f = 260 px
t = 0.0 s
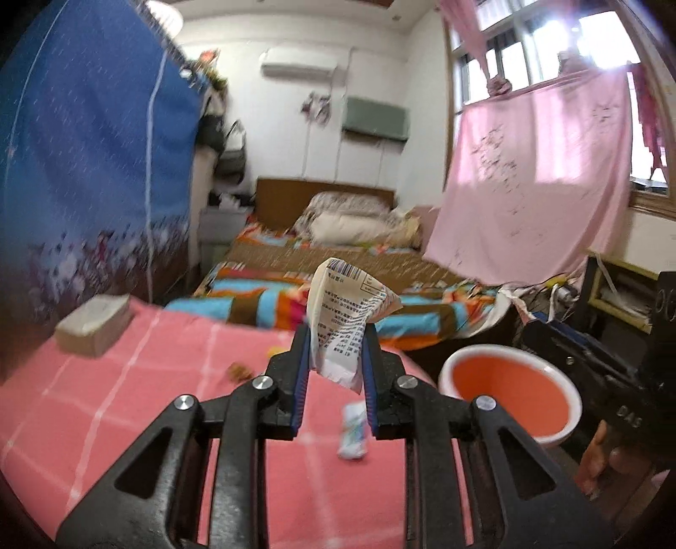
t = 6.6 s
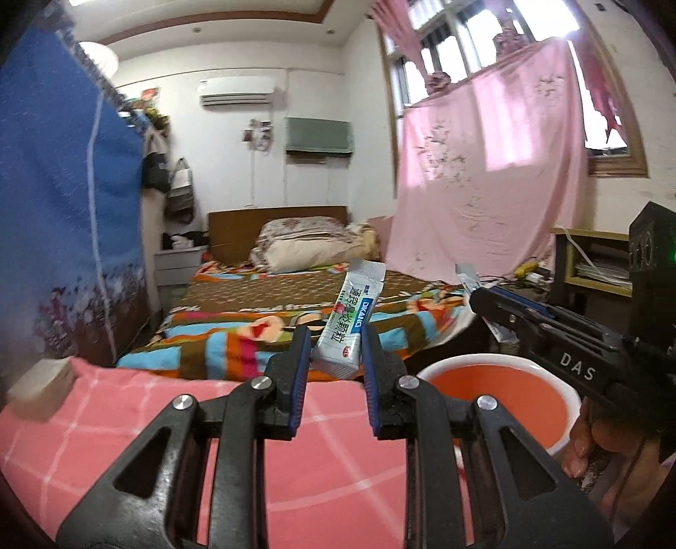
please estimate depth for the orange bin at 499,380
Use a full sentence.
Judging by eye, the orange bin at 499,380 is 37 cm from the camera.
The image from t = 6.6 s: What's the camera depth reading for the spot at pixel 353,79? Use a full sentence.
Along the camera's viewing axis, the spot at pixel 353,79 is 229 cm out.
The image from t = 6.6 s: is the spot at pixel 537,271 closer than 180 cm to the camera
yes
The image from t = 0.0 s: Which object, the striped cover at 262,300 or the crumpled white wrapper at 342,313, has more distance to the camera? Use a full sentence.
Seen from the camera, of the striped cover at 262,300 and the crumpled white wrapper at 342,313 the further one is the striped cover.
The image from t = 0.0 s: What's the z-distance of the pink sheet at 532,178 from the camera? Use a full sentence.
The camera sees the pink sheet at 532,178 at a depth of 99 cm.
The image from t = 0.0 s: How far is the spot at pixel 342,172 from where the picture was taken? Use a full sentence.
The distance from the camera to the spot at pixel 342,172 comes out to 253 cm.
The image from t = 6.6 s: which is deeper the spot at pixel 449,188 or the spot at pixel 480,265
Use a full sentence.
Between the spot at pixel 480,265 and the spot at pixel 449,188, the one that lies farther from the camera is the spot at pixel 449,188.
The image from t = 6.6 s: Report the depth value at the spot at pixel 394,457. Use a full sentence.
The camera is separated from the spot at pixel 394,457 by 20 cm.
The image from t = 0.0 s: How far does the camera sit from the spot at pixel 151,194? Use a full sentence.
The camera is separated from the spot at pixel 151,194 by 99 cm.
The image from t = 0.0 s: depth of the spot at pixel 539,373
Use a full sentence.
From the lens, the spot at pixel 539,373 is about 36 cm away.
